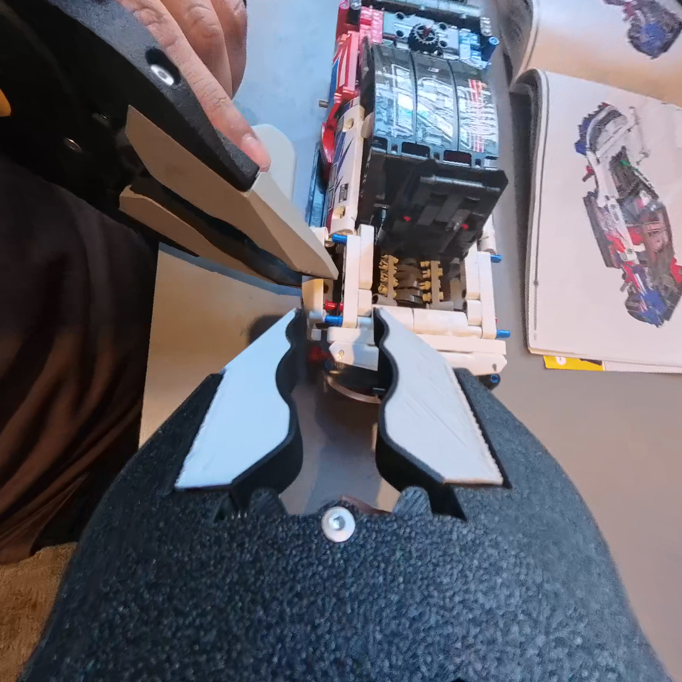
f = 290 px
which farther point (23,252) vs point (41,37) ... point (23,252)
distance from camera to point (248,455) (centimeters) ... 6.8
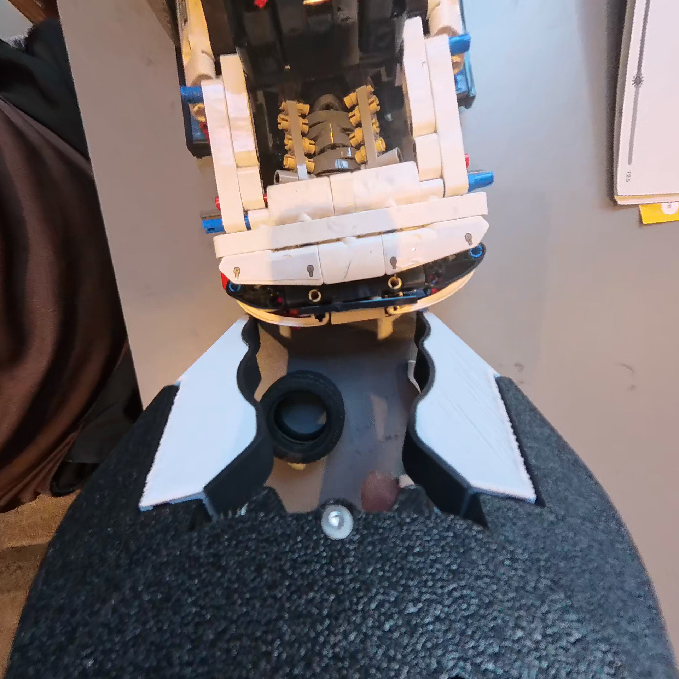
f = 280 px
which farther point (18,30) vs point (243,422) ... point (18,30)
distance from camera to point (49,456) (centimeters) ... 23.2
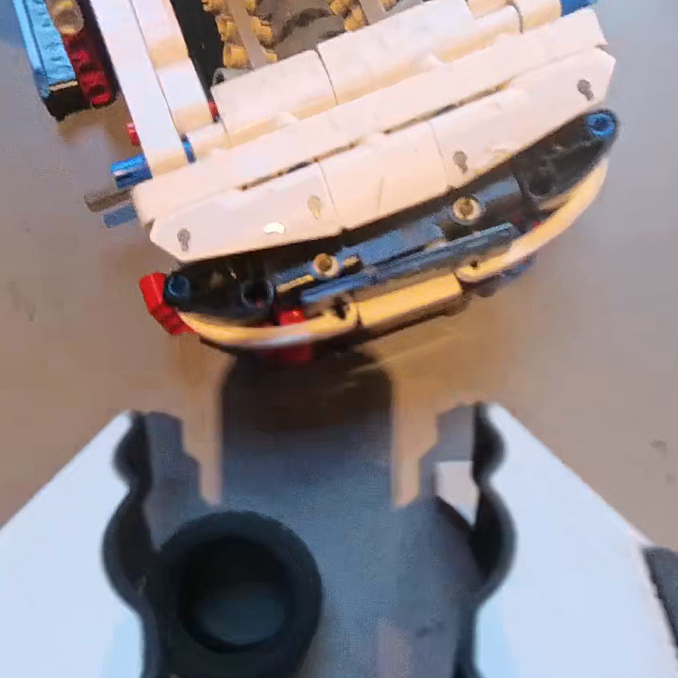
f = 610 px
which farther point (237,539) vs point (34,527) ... point (237,539)
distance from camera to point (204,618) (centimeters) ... 15.0
